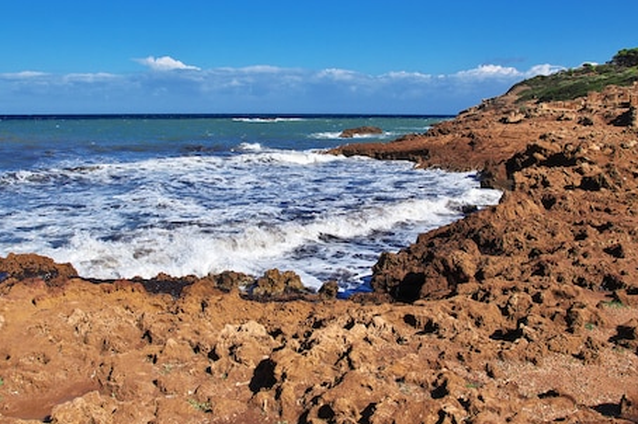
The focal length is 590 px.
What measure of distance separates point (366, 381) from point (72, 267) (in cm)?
634

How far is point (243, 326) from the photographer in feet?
20.3

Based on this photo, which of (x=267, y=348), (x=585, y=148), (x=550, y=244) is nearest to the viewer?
(x=267, y=348)

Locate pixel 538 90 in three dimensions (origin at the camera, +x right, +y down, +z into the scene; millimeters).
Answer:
(20507, -11358, 55679)

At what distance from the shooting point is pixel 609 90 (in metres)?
39.1

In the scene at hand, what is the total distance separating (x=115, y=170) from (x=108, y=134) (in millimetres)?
35301

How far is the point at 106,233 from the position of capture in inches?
488

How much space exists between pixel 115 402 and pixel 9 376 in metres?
1.18

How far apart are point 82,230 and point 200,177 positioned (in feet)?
34.2

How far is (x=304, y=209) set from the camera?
15397mm

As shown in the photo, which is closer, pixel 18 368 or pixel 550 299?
pixel 18 368

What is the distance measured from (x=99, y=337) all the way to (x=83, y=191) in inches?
563

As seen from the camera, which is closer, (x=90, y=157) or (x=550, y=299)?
(x=550, y=299)

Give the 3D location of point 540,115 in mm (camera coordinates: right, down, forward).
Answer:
(11587, -5052, 31296)

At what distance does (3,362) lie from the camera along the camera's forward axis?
541cm

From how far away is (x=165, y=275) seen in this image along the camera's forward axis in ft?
31.4

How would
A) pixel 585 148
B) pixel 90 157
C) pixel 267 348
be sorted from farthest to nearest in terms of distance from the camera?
1. pixel 90 157
2. pixel 585 148
3. pixel 267 348

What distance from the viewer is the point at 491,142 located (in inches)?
1023

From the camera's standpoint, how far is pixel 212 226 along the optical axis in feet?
42.7

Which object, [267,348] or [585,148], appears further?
[585,148]

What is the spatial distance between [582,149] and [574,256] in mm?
8029

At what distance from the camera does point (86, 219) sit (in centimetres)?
1409

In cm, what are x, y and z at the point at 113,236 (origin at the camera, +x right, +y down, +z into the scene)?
(-421, 50, 1207)
